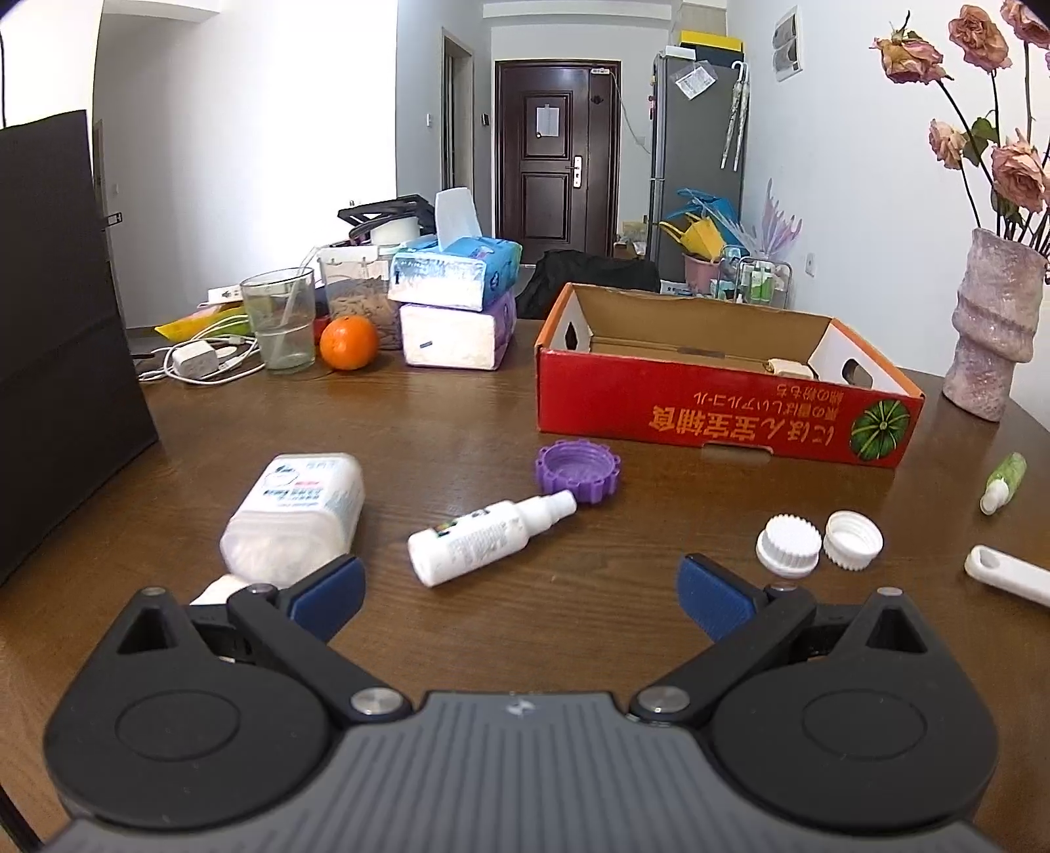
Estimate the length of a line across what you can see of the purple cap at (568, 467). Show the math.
Actual span ≈ 5.2 cm
Endpoints: (536, 460), (617, 479)
Span in the image = √((617 - 536)² + (479 - 460)²) = 83 px
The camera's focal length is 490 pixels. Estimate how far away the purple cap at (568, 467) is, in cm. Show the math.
Depth = focal length · actual span / span in the image = 490 · 5.2 / 83 = 30.7 cm
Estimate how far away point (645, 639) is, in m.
0.213
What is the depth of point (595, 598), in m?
0.236
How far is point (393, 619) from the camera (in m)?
0.222
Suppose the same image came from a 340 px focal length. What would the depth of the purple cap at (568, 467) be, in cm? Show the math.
Depth = focal length · actual span / span in the image = 340 · 5.2 / 83 = 21.3 cm
